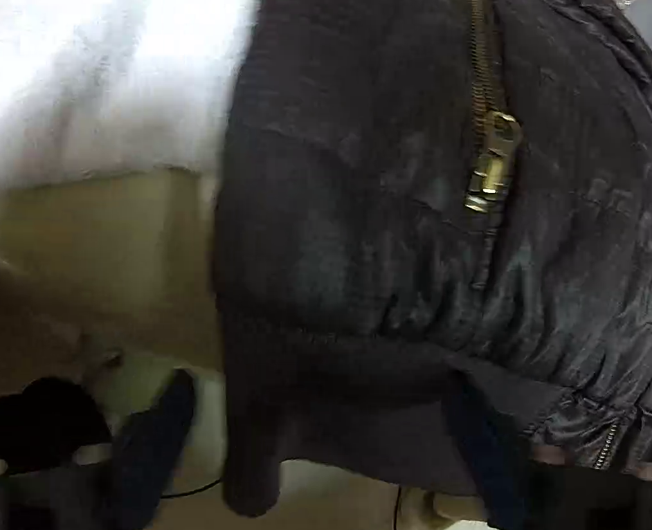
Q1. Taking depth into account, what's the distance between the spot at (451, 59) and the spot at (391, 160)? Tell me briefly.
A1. Close to 5.1 centimetres.

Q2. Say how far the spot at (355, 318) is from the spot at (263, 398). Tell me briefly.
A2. 3.6 centimetres

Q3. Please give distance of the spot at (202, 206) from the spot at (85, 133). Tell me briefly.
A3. They're about 4.5 centimetres apart.

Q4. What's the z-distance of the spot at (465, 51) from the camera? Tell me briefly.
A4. The spot at (465, 51) sits about 12.2 centimetres away.

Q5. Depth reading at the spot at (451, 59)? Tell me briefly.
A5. 12.0 centimetres from the camera.

